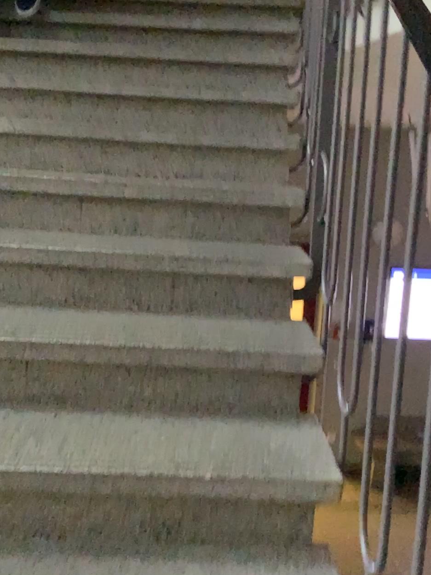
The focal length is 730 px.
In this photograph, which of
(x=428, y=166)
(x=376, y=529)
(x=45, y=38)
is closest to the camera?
(x=428, y=166)

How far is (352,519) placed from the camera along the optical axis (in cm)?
139

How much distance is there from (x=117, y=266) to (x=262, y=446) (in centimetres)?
62

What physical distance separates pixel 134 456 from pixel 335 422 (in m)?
0.42

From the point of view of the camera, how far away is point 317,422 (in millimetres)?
1623

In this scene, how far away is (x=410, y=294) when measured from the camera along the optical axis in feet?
3.39

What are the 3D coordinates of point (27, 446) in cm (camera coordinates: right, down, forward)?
(-36, 31, 142)

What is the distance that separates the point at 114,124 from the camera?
8.33ft

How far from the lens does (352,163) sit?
1.51 metres

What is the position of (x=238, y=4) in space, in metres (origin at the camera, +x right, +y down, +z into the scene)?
(0.10, -1.30, 3.39)

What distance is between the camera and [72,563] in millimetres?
1304

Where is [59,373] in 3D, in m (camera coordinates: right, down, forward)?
(-0.35, 0.19, 1.63)

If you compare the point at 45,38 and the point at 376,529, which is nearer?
the point at 376,529

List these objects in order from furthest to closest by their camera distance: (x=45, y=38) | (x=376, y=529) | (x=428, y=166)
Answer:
1. (x=45, y=38)
2. (x=376, y=529)
3. (x=428, y=166)

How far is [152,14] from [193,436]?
2357 millimetres

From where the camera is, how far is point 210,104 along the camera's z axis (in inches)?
106

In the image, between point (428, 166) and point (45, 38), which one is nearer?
point (428, 166)

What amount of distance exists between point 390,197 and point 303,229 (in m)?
0.73

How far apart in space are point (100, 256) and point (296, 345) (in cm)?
54

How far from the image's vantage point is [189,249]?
74.7 inches

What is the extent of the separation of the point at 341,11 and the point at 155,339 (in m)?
0.85

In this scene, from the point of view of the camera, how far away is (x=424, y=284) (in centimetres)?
97
